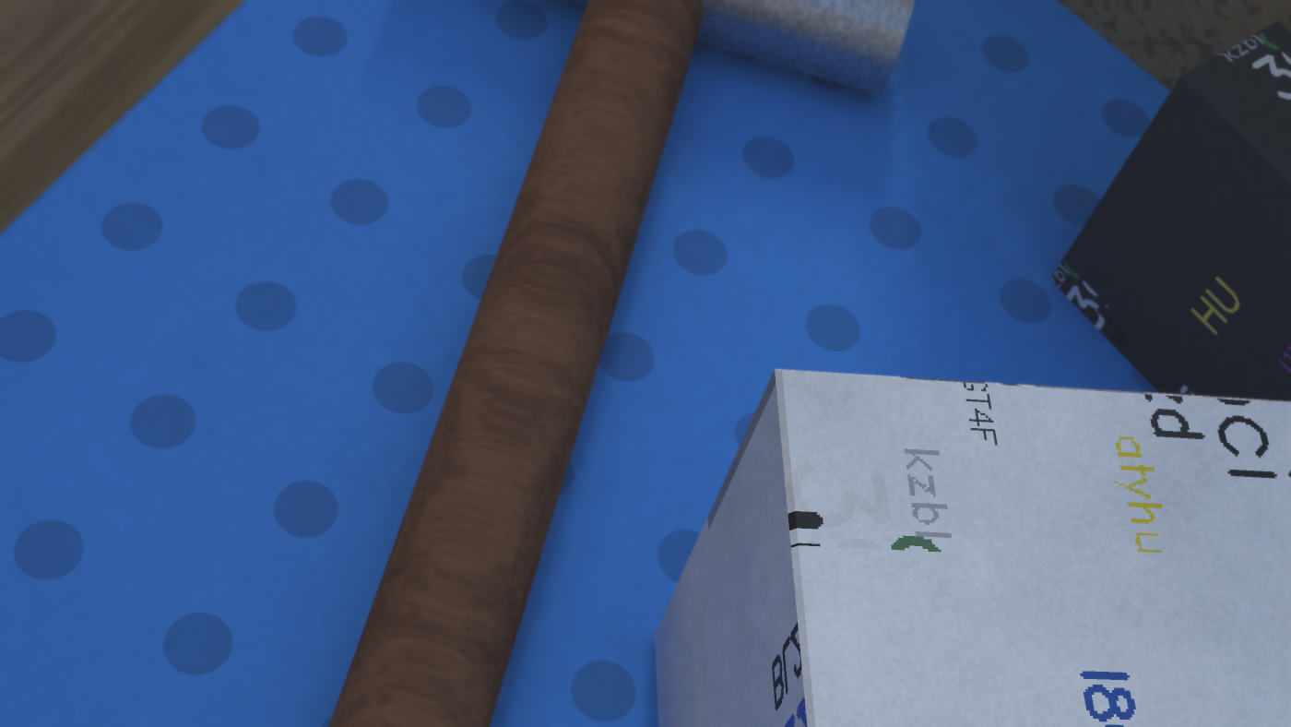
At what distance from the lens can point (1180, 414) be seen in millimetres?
254

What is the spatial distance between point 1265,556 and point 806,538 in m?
0.065

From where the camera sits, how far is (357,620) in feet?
1.032

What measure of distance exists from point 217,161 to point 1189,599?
21.4 cm

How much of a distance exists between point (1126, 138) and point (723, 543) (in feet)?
0.618

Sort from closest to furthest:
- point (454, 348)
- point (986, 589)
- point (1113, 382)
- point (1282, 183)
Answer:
point (986, 589) → point (1282, 183) → point (454, 348) → point (1113, 382)

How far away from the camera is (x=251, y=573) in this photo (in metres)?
0.316

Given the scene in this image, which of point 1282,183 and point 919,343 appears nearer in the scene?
point 1282,183

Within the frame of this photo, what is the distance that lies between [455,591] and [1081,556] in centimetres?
10.5

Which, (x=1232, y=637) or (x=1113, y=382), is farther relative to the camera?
(x=1113, y=382)

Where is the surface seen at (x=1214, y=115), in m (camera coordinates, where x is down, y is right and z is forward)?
(-0.045, 0.104, 0.327)

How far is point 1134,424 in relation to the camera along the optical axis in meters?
0.252

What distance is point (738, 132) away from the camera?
0.391m

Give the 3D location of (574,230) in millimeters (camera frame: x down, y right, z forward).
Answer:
(-25, -13, 337)

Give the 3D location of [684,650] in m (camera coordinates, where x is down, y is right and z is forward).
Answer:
(0.048, 0.006, 0.295)

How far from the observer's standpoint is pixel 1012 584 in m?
0.234

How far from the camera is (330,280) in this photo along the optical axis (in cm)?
35.2

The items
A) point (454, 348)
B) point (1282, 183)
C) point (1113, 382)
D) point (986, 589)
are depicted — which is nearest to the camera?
point (986, 589)

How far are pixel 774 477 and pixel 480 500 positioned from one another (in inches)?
2.96

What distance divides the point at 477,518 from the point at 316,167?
0.329ft

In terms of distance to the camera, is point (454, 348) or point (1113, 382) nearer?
point (454, 348)

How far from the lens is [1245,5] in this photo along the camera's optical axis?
394 millimetres

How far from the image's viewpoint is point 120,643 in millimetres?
305
